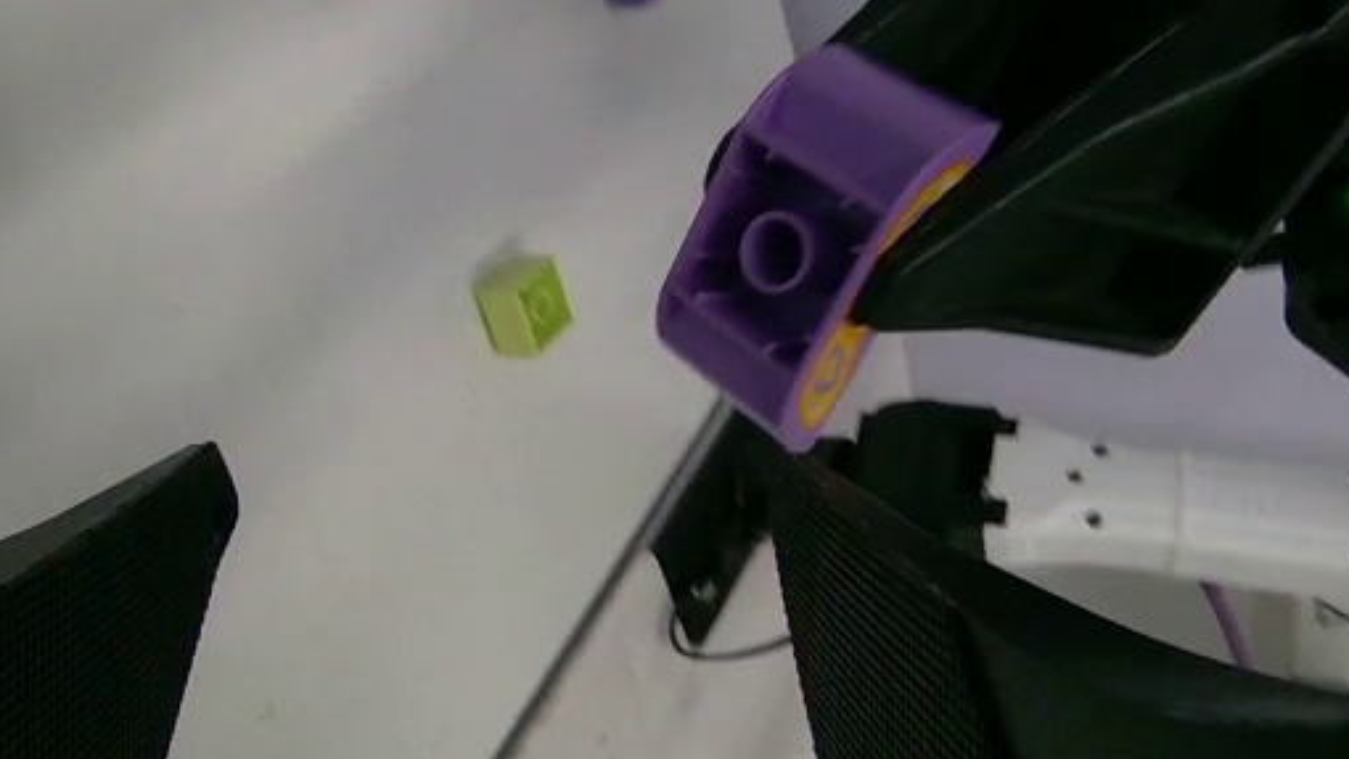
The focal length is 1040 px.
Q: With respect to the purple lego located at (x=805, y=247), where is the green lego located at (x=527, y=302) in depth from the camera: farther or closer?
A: farther
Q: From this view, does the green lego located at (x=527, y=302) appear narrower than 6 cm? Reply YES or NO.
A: YES
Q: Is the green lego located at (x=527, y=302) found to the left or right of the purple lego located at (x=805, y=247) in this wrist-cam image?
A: left
